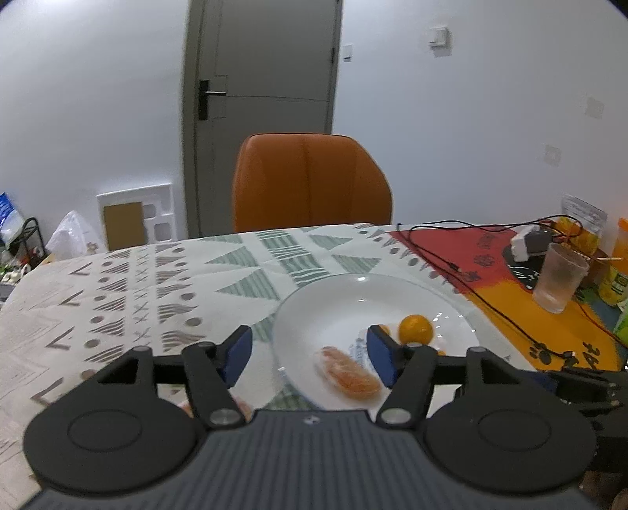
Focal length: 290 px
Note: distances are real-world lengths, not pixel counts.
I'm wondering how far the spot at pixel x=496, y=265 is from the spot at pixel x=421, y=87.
distance from the spot at pixel x=421, y=87 to the spot at pixel x=496, y=265 is roughly 85.0 centimeters

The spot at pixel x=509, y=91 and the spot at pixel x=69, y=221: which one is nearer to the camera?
Comparing how far the spot at pixel x=509, y=91 and the spot at pixel x=69, y=221 are from the camera, the nearer is the spot at pixel x=509, y=91.

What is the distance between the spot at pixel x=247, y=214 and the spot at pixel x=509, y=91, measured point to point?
The spot at pixel x=247, y=214 and the spot at pixel x=509, y=91 sit about 86.4 centimeters from each other.

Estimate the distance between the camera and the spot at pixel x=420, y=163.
The z-distance from the camera to the spot at pixel x=420, y=163 is 108.2 centimeters.

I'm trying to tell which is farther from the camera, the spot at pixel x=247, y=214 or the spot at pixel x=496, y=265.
Of the spot at pixel x=247, y=214 and the spot at pixel x=496, y=265, the camera is farther from the spot at pixel x=247, y=214.

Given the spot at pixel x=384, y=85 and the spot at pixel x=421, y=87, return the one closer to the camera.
From the camera's viewpoint, the closer of the spot at pixel x=384, y=85 and the spot at pixel x=421, y=87 is the spot at pixel x=421, y=87.

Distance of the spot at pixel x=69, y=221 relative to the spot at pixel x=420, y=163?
As the crow flies, the spot at pixel x=420, y=163 to the spot at pixel x=69, y=221 is 172.6 centimeters.

